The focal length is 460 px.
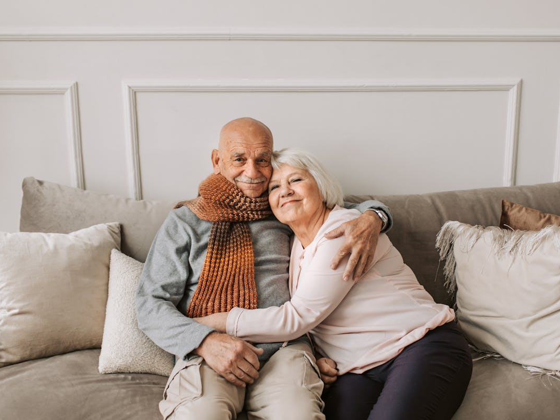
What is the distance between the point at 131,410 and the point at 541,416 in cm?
117

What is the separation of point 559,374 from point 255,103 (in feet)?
4.94

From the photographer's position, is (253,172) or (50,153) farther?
(50,153)

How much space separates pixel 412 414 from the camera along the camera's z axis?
122 cm

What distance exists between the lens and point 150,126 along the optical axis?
6.66ft

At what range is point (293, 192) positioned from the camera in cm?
154

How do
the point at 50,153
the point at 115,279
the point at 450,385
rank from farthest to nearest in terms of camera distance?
1. the point at 50,153
2. the point at 115,279
3. the point at 450,385

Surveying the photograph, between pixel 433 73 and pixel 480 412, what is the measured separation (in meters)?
1.43

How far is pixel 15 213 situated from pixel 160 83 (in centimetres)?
87

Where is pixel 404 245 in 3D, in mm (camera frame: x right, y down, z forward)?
(478, 136, 1786)

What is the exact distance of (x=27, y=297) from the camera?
1501mm

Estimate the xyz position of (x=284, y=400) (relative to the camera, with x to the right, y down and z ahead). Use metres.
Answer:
(0.01, 0.52, 1.26)

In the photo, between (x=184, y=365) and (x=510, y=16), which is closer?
(x=184, y=365)

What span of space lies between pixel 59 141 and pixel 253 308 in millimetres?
1202

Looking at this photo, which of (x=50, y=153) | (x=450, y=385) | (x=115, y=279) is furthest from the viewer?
(x=50, y=153)

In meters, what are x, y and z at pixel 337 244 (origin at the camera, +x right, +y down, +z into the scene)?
(0.18, 0.11, 1.42)

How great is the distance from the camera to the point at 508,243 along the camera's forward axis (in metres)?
1.56

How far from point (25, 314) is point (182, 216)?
0.59m

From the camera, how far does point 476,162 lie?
220 cm

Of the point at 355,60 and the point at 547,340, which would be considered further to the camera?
the point at 355,60

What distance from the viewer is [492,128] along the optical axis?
218 centimetres

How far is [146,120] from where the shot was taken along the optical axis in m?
2.02

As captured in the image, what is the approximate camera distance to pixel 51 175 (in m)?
2.05
